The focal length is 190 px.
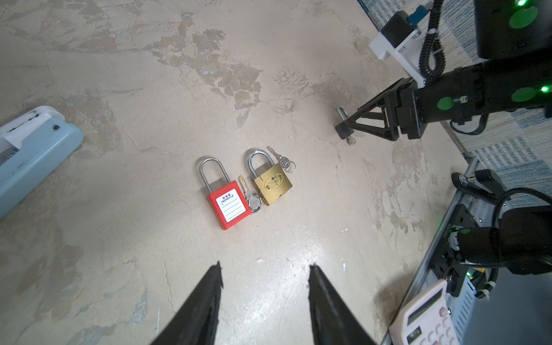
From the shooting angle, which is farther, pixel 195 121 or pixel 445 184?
pixel 445 184

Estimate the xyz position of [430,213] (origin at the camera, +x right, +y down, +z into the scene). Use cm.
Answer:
(34.9, 9.3, 40.7)

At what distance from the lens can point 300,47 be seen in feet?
1.325

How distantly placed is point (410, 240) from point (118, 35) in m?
0.567

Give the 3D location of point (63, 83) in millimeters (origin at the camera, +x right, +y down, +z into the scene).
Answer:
(-235, -90, 225)

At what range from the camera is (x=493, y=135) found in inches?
20.27

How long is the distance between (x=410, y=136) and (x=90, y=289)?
401 mm

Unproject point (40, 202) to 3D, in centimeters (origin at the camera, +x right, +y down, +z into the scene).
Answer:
(-21.9, 3.3, 18.9)

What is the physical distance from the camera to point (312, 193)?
31.0 centimetres

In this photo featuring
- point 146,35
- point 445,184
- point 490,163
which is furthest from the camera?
point 490,163

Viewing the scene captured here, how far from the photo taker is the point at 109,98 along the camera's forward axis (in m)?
0.239

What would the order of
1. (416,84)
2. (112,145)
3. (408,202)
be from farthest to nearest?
(408,202) > (416,84) > (112,145)

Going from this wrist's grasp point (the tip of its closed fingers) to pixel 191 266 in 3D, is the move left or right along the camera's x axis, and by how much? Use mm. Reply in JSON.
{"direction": "left", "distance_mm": 83}

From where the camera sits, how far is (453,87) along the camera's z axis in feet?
0.762

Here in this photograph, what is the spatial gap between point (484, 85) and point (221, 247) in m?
0.348

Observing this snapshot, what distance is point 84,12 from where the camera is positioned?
25.8 cm

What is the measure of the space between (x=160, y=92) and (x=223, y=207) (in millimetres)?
171

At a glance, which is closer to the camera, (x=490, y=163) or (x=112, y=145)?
(x=112, y=145)

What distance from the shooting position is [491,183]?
437 mm

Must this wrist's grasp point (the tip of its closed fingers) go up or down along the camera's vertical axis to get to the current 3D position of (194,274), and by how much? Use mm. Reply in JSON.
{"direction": "down", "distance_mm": 64}

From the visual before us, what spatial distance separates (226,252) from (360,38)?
0.573 metres

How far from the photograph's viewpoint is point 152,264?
20.8 centimetres

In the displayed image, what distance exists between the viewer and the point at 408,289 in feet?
1.075

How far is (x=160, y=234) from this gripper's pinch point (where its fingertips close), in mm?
172

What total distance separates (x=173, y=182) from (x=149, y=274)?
9.4 centimetres

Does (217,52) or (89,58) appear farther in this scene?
(217,52)

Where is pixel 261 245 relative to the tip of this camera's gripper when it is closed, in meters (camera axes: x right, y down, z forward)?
(-0.004, 0.047, 0.162)
